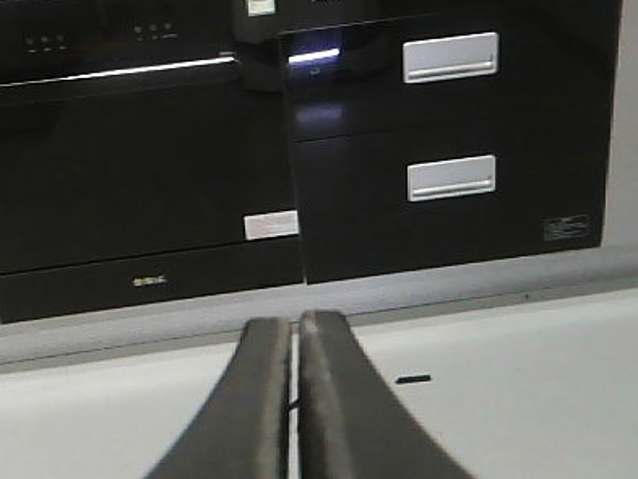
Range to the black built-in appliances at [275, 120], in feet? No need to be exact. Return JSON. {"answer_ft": 5}
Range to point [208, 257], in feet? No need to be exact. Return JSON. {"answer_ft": 5}
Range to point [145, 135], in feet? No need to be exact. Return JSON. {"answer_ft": 5}
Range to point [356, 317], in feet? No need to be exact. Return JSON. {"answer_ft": 6}
